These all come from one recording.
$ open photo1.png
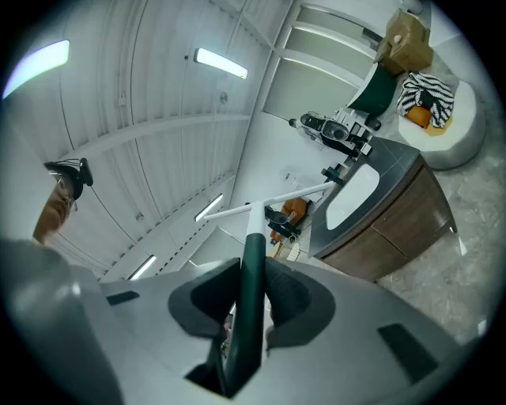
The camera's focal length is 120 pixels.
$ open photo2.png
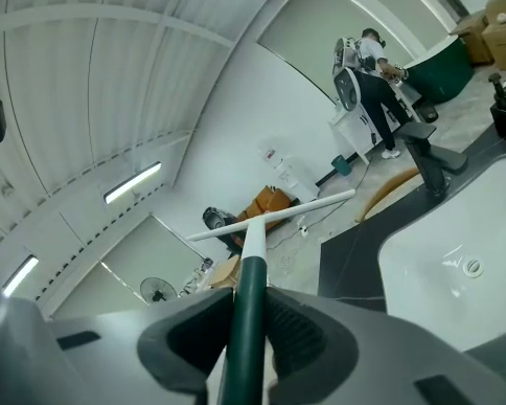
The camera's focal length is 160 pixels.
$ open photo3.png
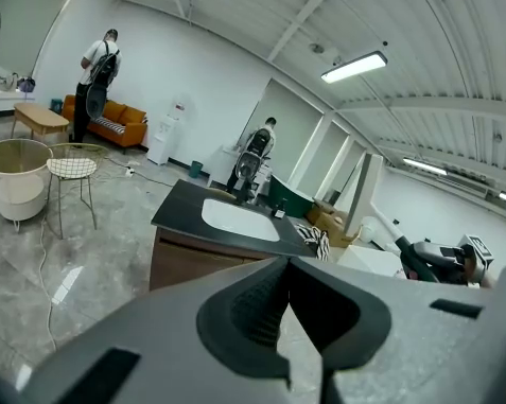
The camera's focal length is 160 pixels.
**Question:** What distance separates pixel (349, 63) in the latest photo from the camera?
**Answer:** 1.21 metres

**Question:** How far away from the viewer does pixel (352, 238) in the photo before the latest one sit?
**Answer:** 0.42 metres

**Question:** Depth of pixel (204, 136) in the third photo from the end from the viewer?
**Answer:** 2.03 metres

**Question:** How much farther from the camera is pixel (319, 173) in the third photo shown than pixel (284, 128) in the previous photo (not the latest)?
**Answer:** 1.32 metres

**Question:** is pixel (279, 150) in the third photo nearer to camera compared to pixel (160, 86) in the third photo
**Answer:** no

